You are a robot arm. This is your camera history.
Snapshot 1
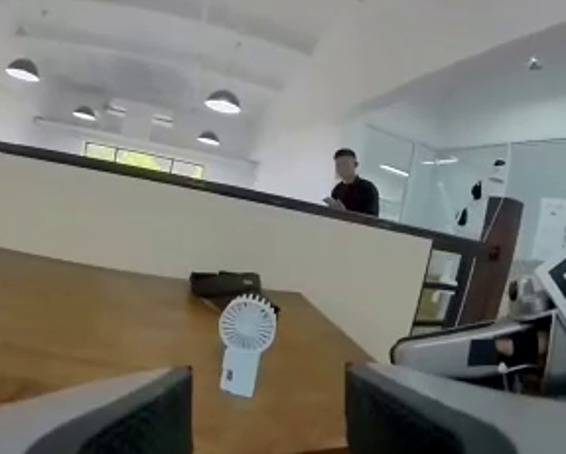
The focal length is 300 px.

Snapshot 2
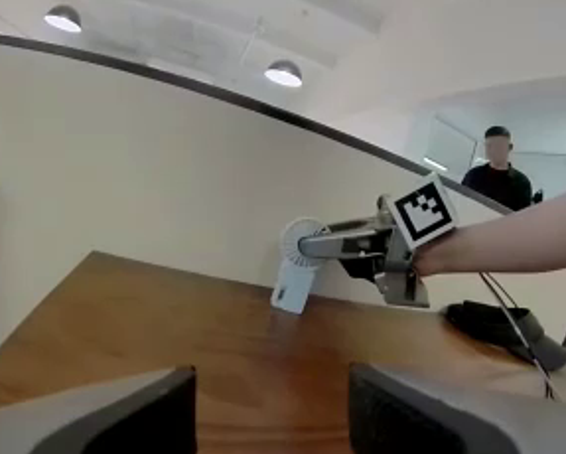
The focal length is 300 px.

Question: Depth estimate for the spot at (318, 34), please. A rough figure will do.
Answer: ~4099 millimeters

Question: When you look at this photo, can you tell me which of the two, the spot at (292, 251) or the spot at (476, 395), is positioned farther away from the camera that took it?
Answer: the spot at (292, 251)

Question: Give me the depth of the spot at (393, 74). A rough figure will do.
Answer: ~3411 millimeters

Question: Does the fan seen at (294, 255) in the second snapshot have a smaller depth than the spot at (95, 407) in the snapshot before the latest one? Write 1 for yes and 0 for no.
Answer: 0

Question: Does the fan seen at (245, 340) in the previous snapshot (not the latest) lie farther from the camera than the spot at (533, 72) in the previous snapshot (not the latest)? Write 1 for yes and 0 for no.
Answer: 0

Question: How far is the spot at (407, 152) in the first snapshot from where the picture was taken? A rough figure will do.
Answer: ~4088 millimeters

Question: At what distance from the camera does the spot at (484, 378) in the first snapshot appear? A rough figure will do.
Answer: ~183 millimeters

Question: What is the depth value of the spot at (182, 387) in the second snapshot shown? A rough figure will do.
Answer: ~82 millimeters

